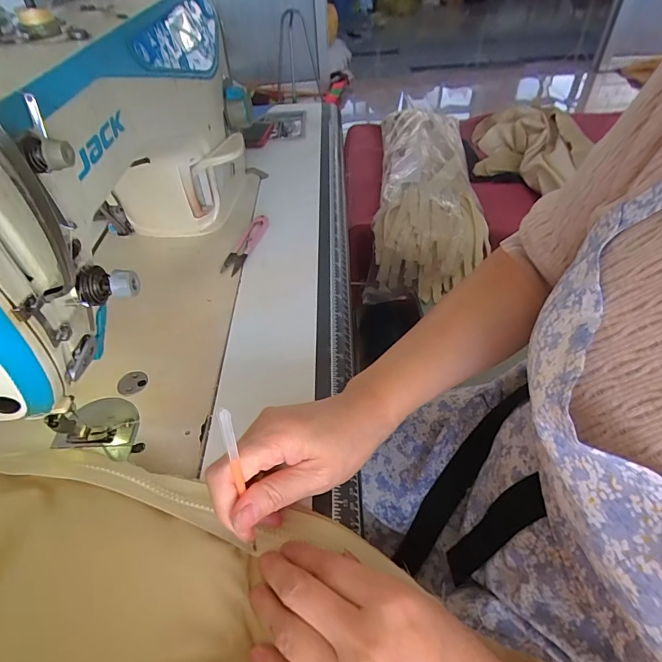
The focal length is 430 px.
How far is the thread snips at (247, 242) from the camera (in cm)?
48.4
